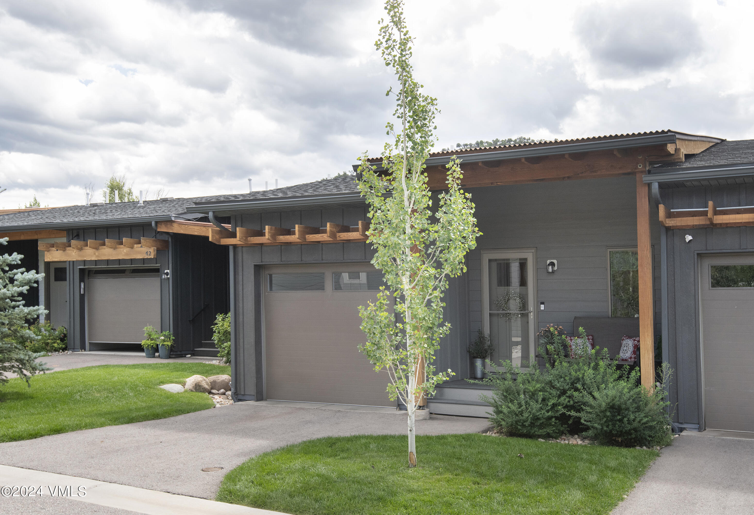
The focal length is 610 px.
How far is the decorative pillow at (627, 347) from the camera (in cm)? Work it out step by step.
Endpoints: (631, 337), (627, 361)
Real size ≈ 32.8 cm
Apparent size = √((631 - 627)² + (361 - 337)²) = 24 px
Depth = focal length × real size / apparent size = 610 × 32.8 / 24 = 833.7 cm
